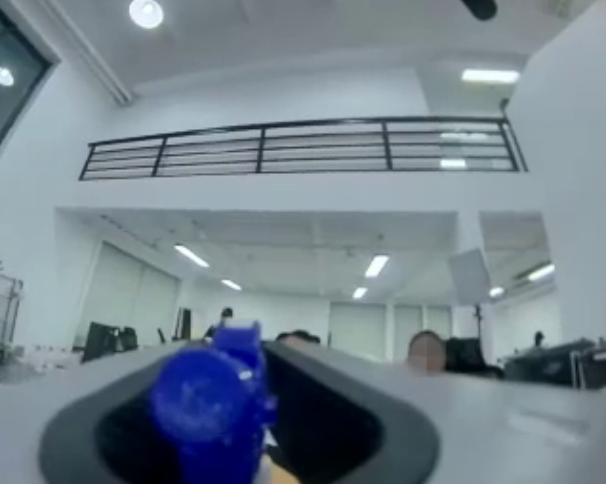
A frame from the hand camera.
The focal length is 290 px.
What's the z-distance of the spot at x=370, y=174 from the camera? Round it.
9 feet.
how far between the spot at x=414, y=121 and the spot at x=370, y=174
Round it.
3 feet.
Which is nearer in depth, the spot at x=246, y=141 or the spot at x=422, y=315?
The spot at x=246, y=141.
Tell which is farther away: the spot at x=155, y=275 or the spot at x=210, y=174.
The spot at x=155, y=275.
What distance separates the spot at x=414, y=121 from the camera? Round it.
9 feet.
